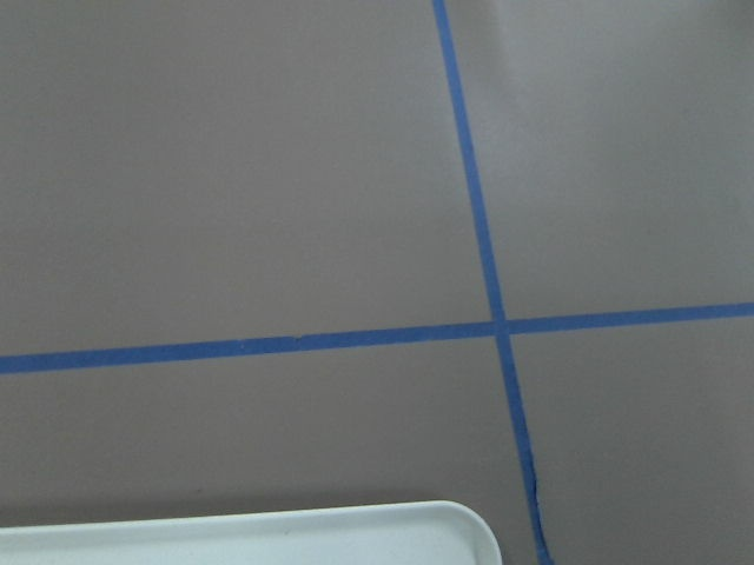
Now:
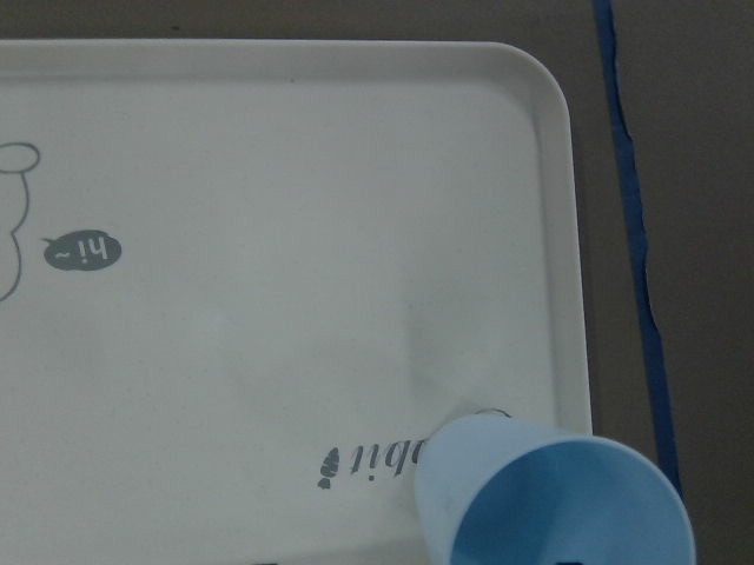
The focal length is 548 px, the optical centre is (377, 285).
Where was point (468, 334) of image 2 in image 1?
out of view
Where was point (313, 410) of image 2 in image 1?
out of view
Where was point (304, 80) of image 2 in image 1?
[294, 531]
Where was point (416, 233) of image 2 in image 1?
out of view
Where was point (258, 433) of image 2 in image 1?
out of view
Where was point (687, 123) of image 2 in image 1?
[594, 542]
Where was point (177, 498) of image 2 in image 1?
out of view
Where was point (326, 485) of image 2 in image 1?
out of view
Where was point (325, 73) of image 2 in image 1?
[311, 525]
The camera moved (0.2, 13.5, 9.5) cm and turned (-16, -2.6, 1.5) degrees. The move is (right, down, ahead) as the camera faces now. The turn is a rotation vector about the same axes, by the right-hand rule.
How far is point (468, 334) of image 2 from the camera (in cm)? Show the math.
Match in image 1: out of view, so can't triangulate
Estimated depth ≈ 24.2 cm
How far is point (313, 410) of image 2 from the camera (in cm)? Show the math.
Match in image 1: out of view, so can't triangulate
Estimated depth ≈ 23.0 cm
